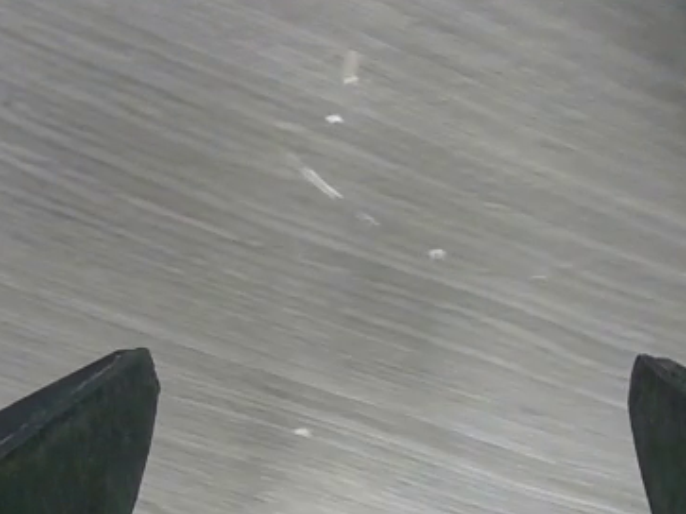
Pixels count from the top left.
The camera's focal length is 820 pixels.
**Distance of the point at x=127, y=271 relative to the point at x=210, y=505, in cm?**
It comes to 7.8 centimeters.

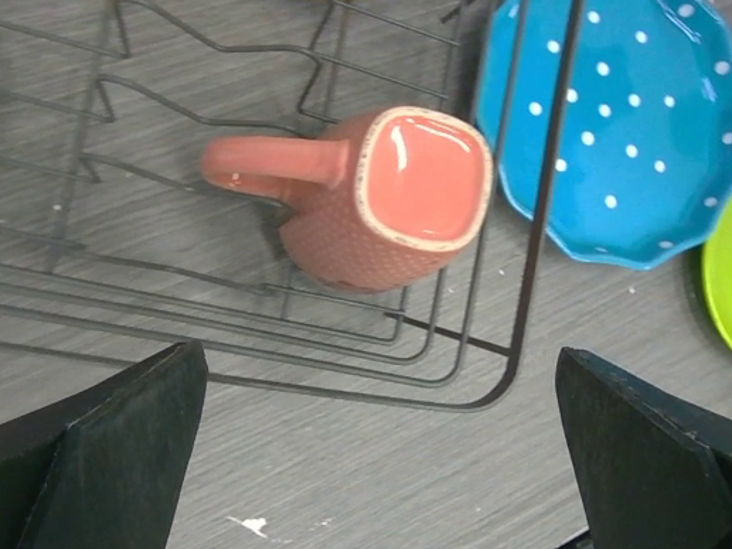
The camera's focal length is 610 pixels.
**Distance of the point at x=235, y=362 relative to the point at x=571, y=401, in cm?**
It comes to 22.2 centimeters.

